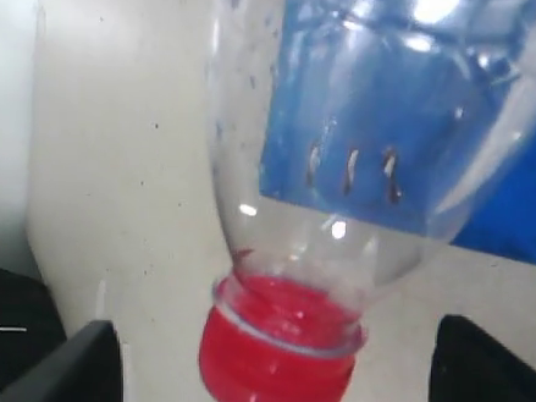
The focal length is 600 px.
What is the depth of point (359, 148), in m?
0.16
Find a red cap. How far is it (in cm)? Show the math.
Location: (269, 379)
Opposite edges: (205, 330), (350, 379)
Size in the image = sqrt((350 - 205)^2 + (379 - 330)^2) = 153 px
True size ≈ 3.0 cm
Distance = focal length * true size / size in the image = 600 * 3.0 / 153 = 11.8 cm
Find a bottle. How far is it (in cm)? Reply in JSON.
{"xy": [386, 67], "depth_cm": 15.3}
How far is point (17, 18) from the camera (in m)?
0.79
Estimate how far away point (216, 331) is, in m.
0.12
